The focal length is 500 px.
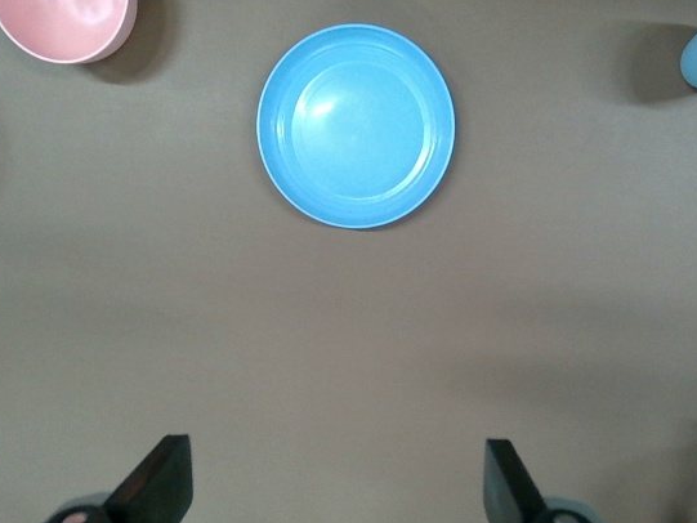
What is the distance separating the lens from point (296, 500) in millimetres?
607

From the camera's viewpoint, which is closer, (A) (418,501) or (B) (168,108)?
(B) (168,108)

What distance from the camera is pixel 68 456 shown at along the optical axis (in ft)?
2.061

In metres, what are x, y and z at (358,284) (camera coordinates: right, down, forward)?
(0.012, 0.025, 0.552)

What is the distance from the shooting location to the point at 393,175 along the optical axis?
0.521 metres

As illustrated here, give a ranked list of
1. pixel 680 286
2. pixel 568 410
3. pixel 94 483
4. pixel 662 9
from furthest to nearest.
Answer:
pixel 94 483 > pixel 568 410 > pixel 680 286 > pixel 662 9

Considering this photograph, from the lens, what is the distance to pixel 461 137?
0.514 meters

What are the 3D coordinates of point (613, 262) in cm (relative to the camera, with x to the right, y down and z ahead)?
(28.5, 0.1, 51.8)

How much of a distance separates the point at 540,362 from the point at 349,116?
1.115ft

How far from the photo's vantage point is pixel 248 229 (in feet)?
1.819

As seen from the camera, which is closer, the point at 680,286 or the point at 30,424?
the point at 680,286

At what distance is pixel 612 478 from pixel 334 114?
20.55 inches

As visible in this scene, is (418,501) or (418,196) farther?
(418,501)

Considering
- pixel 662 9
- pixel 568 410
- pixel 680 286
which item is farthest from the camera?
pixel 568 410

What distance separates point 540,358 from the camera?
54.5 centimetres

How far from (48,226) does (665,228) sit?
0.677 metres

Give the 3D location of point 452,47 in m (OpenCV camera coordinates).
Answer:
(0.106, -0.217, 0.501)

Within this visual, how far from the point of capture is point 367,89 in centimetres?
51.1

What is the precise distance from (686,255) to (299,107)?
43.8cm

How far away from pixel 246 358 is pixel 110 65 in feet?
1.145

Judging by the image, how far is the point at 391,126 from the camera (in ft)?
1.687

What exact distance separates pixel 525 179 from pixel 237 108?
31.1 cm

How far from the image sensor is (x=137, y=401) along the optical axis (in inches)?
23.82
